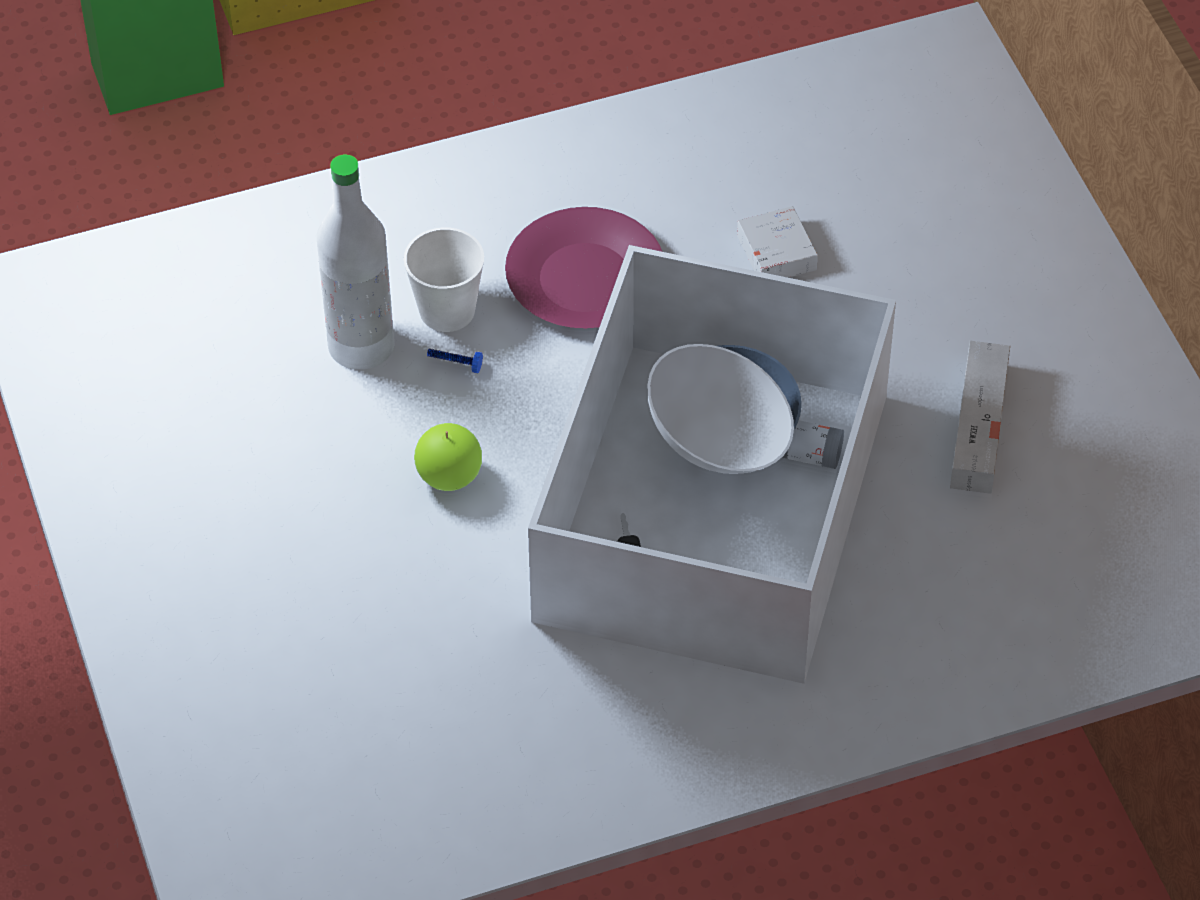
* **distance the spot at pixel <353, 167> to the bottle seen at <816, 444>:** 2 feet.
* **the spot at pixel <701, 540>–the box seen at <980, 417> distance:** 1 foot.
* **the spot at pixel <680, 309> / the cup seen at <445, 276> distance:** 1 foot.
